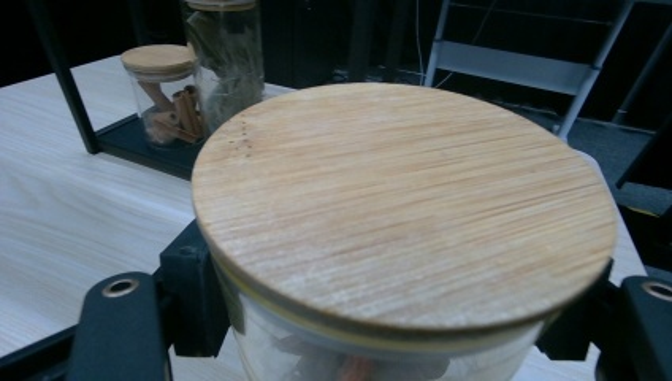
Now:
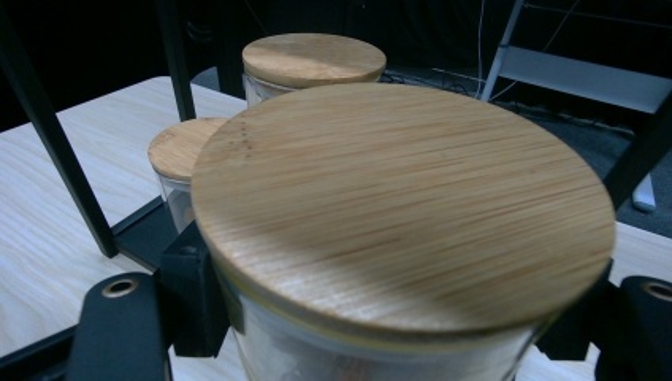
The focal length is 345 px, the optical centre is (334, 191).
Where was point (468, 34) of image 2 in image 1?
[408, 32]
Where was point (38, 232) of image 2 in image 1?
[35, 144]
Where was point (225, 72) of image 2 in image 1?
hidden
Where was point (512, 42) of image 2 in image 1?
[445, 36]
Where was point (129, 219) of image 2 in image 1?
[110, 126]
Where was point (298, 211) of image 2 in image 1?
moved
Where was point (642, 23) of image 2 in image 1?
[547, 16]
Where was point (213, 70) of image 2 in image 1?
hidden
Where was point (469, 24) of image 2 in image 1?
[408, 23]
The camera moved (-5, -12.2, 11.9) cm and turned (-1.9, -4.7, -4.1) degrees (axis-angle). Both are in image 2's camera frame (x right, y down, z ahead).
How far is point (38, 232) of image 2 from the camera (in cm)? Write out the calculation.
Match in image 1: (35, 144)
Lens distortion: small
With the camera's turn undone = (35, 144) rotated by (1.9, 4.7, 4.1) degrees = (84, 117)
Parallax in y = 117 - 232 = -115 px
Pixels from centre = 117 - 191 = -74 px
Depth = (focal length * move down - pixels from centre * move ahead) / parallax = (345 * (-12.2) - (-74) * 11.9) / (-115) = (-4209 - (-880.6)) / (-115) = -3328.4 / (-115) = 28.9 cm
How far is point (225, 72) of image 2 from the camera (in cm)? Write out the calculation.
Match in image 1: hidden, so can't triangulate
Depth ≈ 155.9 cm
